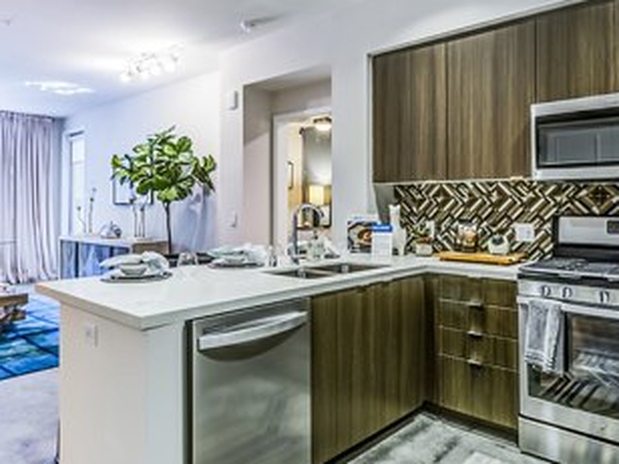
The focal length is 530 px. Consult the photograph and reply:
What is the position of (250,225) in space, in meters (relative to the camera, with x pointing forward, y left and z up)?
(5.05, 0.57, 0.07)

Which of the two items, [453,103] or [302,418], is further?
[453,103]

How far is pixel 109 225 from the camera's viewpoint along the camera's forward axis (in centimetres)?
716

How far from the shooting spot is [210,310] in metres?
1.93

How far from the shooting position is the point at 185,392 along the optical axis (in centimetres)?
190

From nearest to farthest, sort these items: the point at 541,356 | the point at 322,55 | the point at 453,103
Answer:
1. the point at 541,356
2. the point at 453,103
3. the point at 322,55

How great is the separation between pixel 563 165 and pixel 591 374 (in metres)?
1.07

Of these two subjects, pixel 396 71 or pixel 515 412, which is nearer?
pixel 515 412

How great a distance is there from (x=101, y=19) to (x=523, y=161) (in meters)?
3.37

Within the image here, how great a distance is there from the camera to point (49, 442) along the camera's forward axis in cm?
300

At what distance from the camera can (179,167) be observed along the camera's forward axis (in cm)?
559

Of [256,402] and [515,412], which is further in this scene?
[515,412]

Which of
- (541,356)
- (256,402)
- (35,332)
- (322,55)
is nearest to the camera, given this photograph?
(256,402)

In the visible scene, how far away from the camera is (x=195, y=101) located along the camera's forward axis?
601cm

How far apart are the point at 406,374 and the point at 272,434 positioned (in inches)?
43.4

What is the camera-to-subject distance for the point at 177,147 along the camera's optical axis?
218 inches

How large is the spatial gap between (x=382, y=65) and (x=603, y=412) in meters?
2.53

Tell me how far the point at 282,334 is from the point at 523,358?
133 cm

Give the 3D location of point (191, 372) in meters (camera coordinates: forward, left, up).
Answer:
(1.90, 0.41, -0.49)

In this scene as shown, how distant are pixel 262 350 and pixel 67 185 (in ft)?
26.3

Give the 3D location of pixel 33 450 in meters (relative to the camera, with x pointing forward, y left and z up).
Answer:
(2.89, 1.46, -1.15)

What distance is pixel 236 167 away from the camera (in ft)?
16.3

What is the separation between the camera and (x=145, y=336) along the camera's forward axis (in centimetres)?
178
